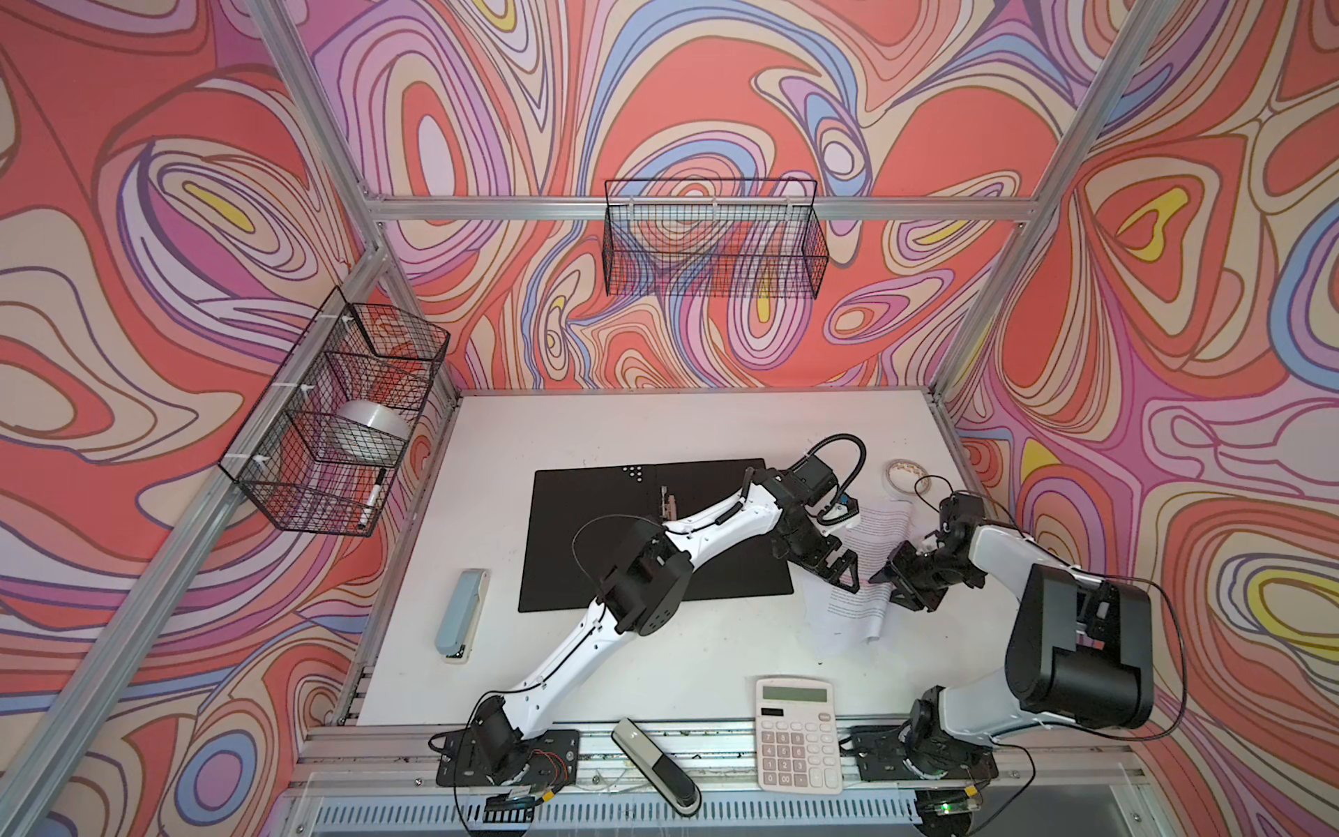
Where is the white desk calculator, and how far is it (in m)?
(798, 747), 0.739 m
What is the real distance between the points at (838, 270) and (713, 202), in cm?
32.0
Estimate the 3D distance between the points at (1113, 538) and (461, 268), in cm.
122.7
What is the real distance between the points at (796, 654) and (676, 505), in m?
0.347
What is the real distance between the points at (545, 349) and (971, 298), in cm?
95.0
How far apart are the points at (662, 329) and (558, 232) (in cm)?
30.1
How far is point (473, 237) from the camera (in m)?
0.980
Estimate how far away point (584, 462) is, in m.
1.104
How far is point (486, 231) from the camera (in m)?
0.972
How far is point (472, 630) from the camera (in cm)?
85.8
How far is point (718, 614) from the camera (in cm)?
89.2
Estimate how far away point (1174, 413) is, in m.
0.683
